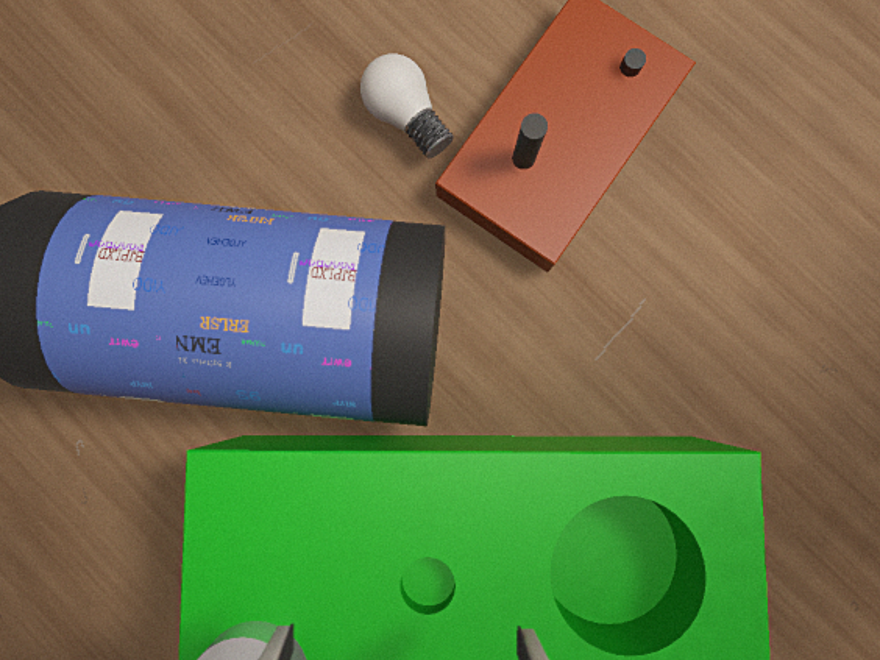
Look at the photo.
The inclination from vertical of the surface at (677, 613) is 0°.
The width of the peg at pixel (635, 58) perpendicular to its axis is 0.7 cm.
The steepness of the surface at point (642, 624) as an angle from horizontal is 89°.
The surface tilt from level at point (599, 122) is 0°.
